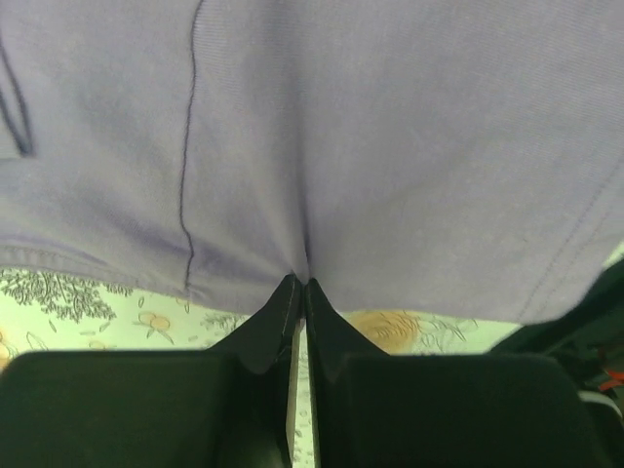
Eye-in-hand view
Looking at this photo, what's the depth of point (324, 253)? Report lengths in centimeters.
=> 15.1 centimeters
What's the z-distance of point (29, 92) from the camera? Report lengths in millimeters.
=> 117 millimeters
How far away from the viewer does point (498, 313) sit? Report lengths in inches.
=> 6.7 inches
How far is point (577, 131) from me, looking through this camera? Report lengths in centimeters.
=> 11.8 centimeters
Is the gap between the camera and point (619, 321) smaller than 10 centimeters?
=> no
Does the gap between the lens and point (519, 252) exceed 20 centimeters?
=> no
